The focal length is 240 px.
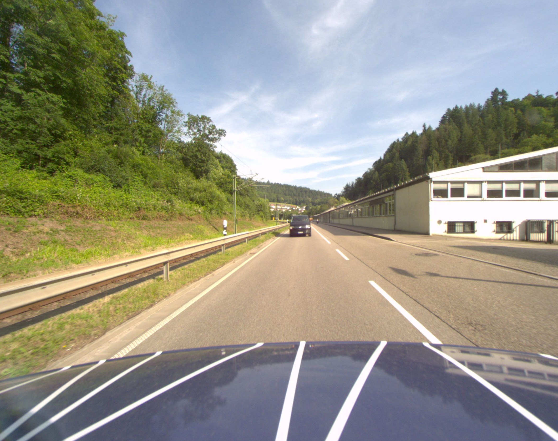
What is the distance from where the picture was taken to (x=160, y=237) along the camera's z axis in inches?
786

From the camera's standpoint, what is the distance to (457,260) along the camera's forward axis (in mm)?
7742

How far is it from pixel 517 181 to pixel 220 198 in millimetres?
37015

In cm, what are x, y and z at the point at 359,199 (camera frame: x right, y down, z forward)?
(1387, -350, 3938)

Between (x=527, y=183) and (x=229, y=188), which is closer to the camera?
(x=527, y=183)

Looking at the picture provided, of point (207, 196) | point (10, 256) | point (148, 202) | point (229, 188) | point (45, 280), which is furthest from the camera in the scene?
point (229, 188)

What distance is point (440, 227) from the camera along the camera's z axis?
15.9 metres

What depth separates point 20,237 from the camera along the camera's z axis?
38.0 feet

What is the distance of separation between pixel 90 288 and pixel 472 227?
20390mm

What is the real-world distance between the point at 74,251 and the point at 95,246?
4.86 ft

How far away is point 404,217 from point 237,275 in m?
17.9

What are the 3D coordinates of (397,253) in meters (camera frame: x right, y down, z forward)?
(5.12, 1.44, 9.80)

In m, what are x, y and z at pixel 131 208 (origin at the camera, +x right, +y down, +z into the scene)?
(-12.25, -1.02, 21.61)

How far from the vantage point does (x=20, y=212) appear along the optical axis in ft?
44.7

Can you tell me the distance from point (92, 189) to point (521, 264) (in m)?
27.2

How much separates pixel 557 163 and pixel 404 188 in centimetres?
998

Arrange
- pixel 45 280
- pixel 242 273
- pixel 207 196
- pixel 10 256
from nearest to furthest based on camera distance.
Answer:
1. pixel 242 273
2. pixel 45 280
3. pixel 10 256
4. pixel 207 196

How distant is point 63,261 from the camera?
37.0 ft

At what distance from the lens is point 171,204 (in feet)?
89.9

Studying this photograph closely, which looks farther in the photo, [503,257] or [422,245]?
[422,245]

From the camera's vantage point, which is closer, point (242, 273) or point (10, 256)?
point (242, 273)

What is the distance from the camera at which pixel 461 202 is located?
15.7m

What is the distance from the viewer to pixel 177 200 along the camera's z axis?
3401 cm
